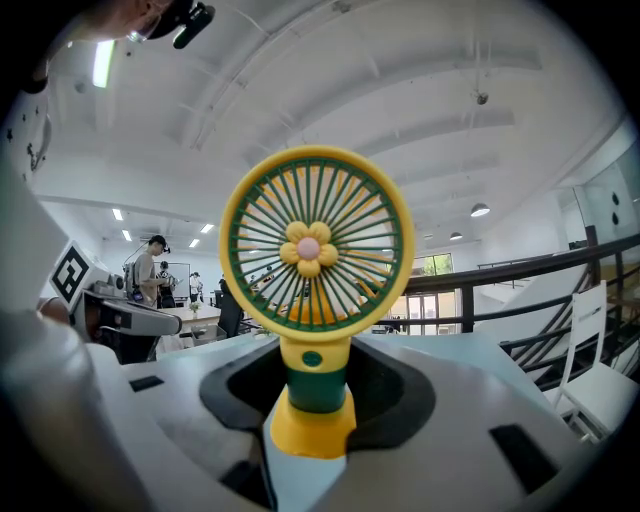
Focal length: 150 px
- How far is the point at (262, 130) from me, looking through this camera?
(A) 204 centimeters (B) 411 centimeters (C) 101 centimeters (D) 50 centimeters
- A
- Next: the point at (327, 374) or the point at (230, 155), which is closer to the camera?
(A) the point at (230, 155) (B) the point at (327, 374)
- B
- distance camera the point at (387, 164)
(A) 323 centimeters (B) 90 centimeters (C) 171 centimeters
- A
